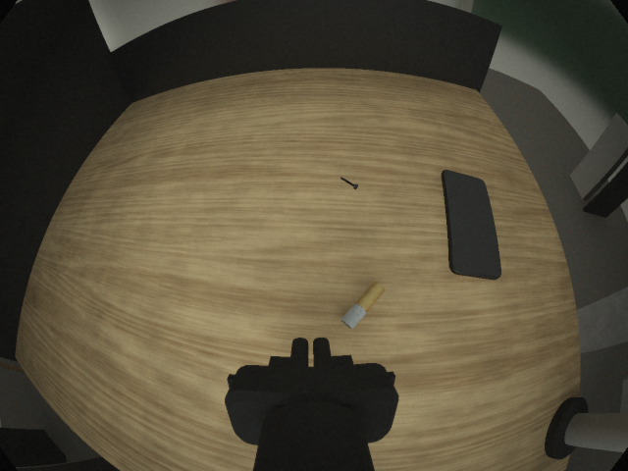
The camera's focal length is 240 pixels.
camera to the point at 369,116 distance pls Maybe 365 mm.
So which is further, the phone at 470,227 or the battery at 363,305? Probably the phone.
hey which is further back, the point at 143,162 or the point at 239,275 The point at 143,162 lies farther out.
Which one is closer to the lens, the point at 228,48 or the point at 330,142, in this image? Closer: the point at 330,142
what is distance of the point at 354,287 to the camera 230 mm from the camera.
